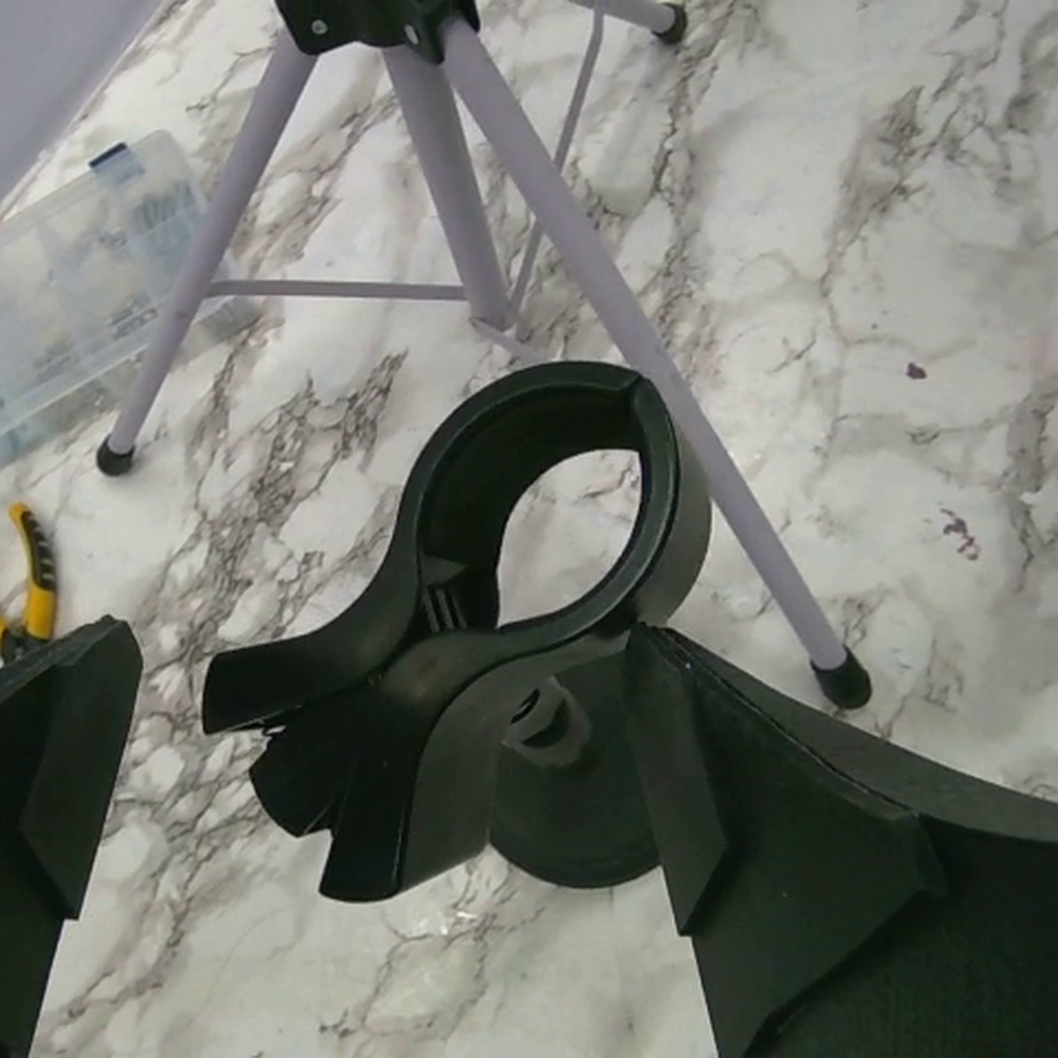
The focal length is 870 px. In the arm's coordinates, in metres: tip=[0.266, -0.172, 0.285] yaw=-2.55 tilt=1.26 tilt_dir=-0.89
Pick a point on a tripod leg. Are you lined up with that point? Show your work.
Tripod leg: pixel (289, 67)
Spot straight below the gripper: (378, 649)
Gap right in the picture ~ -0.045 m
Gap up in the picture ~ 0.200 m
Picture right, in the arm's axes = (cos(yaw), sin(yaw)) = (cos(-2.55), sin(-2.55)) = (-0.830, -0.558)
Picture up, in the arm's axes = (-sin(yaw), cos(yaw)) = (0.558, -0.830)
Move = gap right * picture right + gap up * picture up = -0.045 * (-0.830, -0.558) + 0.200 * (0.558, -0.830) = (0.149, -0.141) m
Goal = tip + move = (0.266, -0.172) + (0.149, -0.141) = (0.415, -0.313) m
Length of the move = sqrt(0.149**2 + (-0.141)**2) = 0.205 m
Lined up (within 0.02 m)? 0.205 >= 0.02, so no
